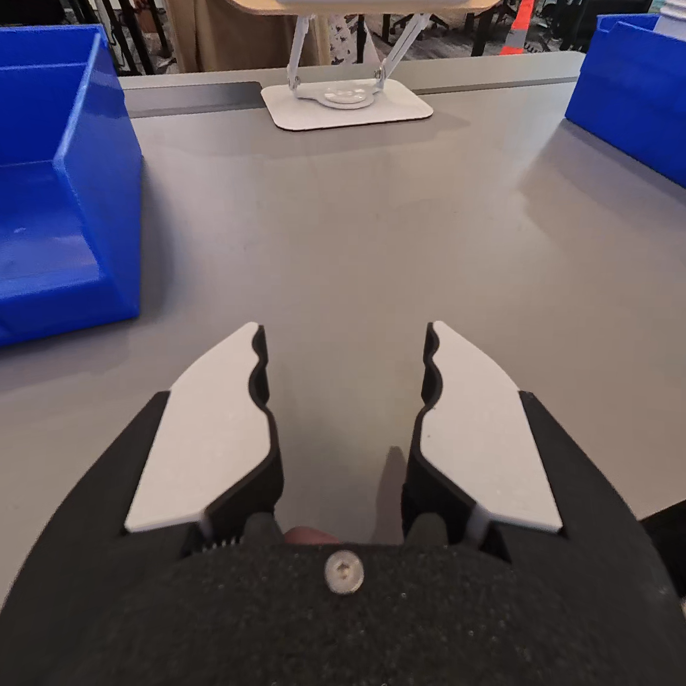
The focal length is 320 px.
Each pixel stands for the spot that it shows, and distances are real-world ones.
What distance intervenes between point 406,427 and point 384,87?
56.7cm

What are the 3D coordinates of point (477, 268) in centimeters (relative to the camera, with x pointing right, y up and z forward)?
(11.1, 6.2, 26.4)

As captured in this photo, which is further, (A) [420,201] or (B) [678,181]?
(B) [678,181]

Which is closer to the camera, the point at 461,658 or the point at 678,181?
the point at 461,658

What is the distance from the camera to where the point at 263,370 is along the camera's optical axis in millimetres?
101

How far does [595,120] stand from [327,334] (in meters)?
0.49

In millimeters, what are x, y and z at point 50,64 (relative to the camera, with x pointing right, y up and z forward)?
(-263, 252, 301)

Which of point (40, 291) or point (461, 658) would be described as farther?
point (40, 291)

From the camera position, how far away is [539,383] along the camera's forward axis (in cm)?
19.9

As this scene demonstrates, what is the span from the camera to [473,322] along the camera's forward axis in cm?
22.9

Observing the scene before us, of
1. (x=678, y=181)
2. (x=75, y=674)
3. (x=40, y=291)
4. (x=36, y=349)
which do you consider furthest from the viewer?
(x=678, y=181)

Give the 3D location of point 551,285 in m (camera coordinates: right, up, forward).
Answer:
(0.165, 0.045, 0.252)

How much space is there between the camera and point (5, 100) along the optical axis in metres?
0.30

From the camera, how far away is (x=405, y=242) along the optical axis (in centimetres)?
28.5

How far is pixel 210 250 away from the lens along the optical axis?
0.27 metres

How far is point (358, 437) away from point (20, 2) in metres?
2.60

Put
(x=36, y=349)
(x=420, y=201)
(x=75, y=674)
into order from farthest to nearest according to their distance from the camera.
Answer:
(x=420, y=201)
(x=36, y=349)
(x=75, y=674)

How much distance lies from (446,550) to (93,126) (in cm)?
28.8

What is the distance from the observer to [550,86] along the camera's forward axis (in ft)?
1.80

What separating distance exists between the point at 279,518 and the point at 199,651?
12.1cm

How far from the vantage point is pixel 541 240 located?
0.29 m

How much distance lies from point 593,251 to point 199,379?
333 mm

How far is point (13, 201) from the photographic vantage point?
0.31 meters
